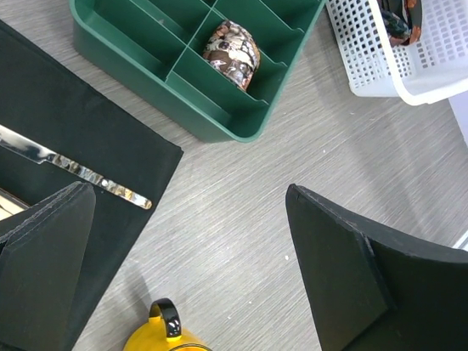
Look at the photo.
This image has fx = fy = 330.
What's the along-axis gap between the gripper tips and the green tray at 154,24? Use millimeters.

Approx. 247 mm.

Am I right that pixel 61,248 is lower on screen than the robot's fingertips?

Yes.

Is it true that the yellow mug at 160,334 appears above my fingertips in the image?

No.

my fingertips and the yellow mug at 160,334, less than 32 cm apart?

yes

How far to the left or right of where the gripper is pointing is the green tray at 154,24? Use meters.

I'd say 0.040 m to the left.

